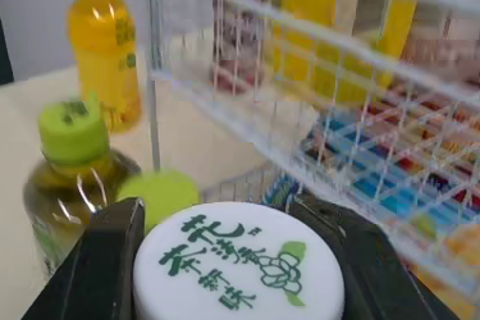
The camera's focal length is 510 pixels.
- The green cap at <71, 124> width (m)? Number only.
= 0.029
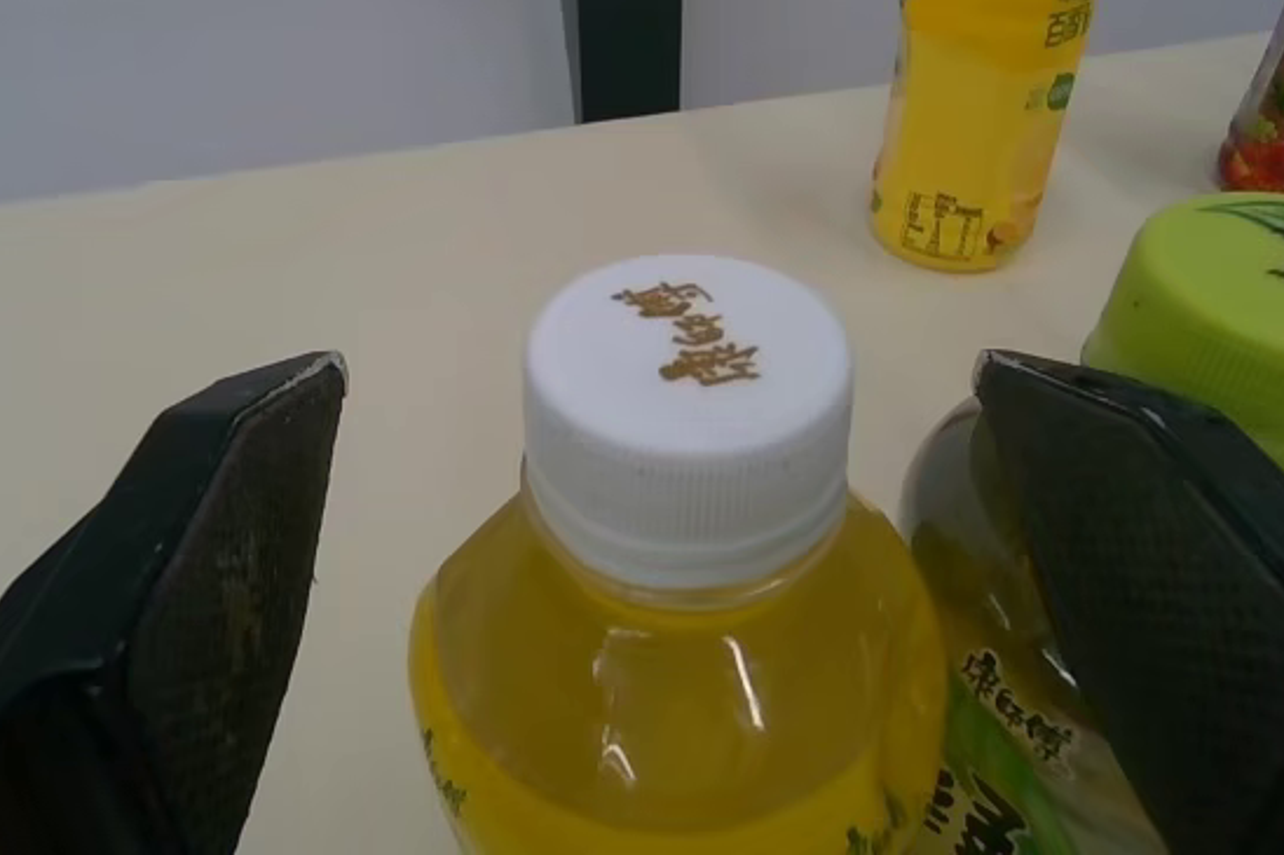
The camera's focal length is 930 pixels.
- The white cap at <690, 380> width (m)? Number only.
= 0.027
